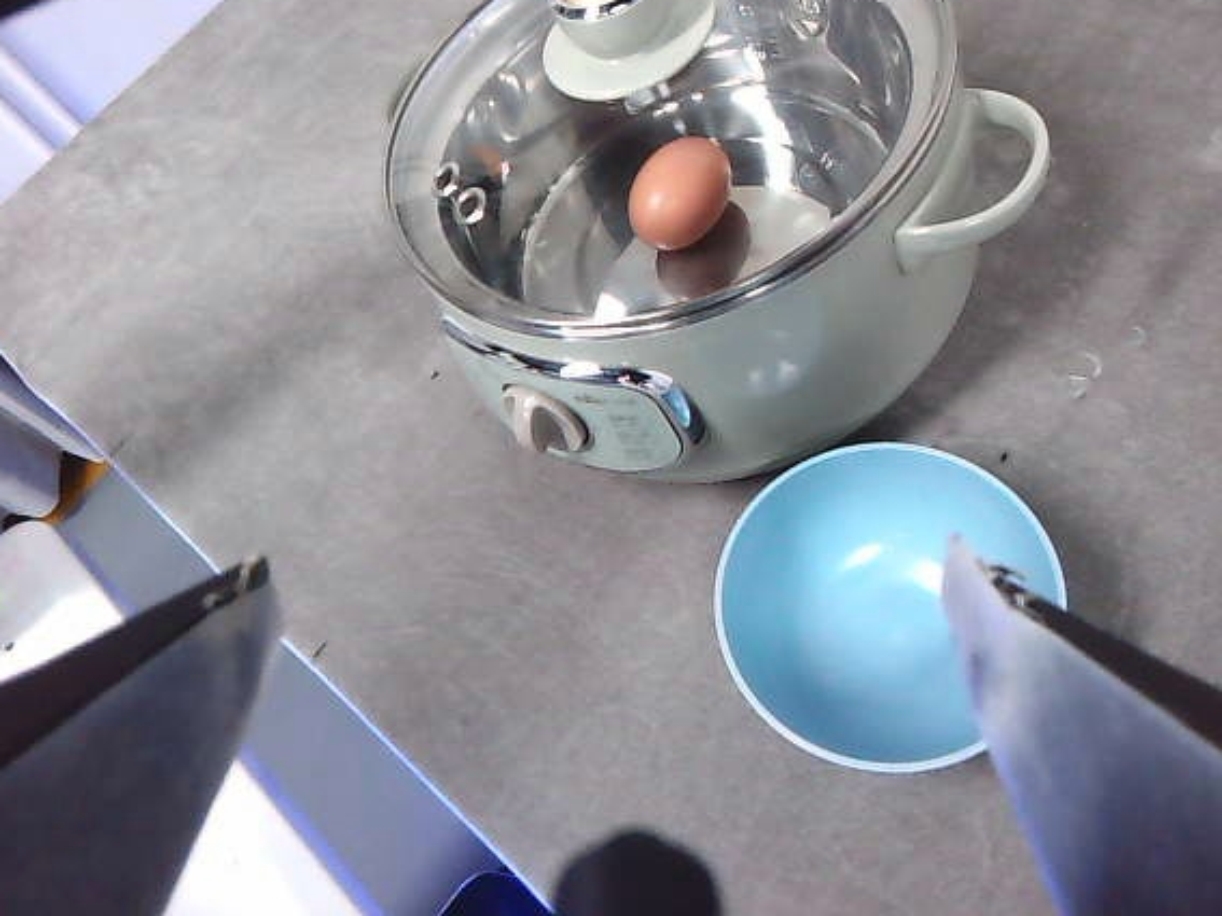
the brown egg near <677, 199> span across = 4.4 centimetres.
